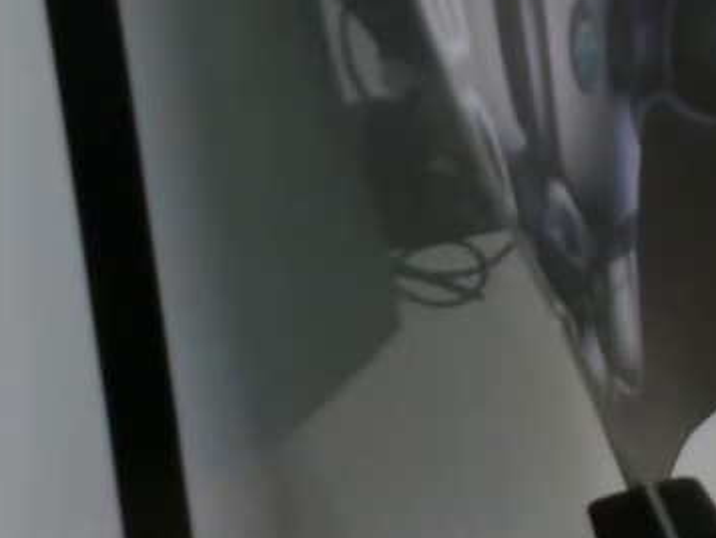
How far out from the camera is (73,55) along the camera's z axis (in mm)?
202

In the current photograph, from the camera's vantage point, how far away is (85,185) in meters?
0.213

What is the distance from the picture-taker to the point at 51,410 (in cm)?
20.2

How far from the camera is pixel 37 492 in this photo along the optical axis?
0.199 meters

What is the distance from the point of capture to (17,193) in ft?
0.646
